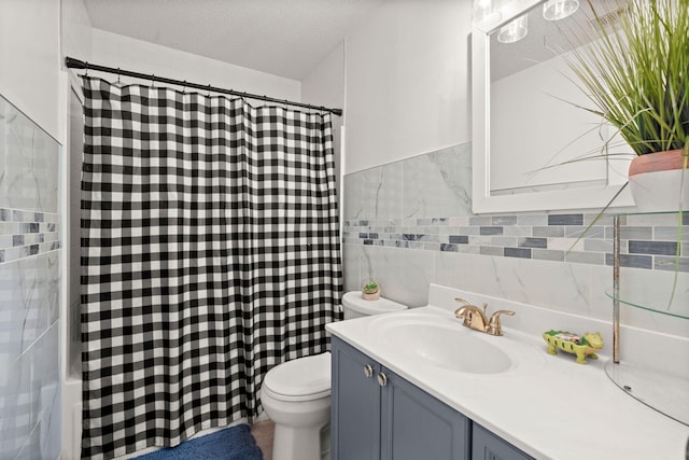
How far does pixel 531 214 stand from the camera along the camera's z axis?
42.9 inches

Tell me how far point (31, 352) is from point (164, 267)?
25.3 inches

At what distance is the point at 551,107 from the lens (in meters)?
1.05

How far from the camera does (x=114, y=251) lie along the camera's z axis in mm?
1547

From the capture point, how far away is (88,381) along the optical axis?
1505mm

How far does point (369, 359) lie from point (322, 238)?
1.15 metres

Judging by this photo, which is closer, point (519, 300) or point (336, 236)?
point (519, 300)

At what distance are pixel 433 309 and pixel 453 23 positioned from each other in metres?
1.21

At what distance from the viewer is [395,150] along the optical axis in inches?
66.7

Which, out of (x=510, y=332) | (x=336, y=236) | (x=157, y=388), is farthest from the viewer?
(x=336, y=236)

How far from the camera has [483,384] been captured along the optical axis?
768 mm

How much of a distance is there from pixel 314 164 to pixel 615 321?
1.66 metres

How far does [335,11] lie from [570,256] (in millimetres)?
1756

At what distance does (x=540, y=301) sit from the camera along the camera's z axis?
1.07m

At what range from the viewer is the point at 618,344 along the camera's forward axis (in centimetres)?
86

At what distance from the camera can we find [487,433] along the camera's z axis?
2.15 ft

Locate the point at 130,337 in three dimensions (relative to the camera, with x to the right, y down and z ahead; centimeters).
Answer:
(-105, 53, 159)

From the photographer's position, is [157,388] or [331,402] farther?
[157,388]

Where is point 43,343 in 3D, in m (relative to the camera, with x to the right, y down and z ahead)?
(-1.10, 0.41, 1.18)

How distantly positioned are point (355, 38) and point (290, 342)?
6.31ft

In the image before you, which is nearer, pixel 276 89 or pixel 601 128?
pixel 601 128

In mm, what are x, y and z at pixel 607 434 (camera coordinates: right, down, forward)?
(470, 365, 579)

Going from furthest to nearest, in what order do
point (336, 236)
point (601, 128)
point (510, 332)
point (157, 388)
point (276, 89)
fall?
point (276, 89), point (336, 236), point (157, 388), point (510, 332), point (601, 128)
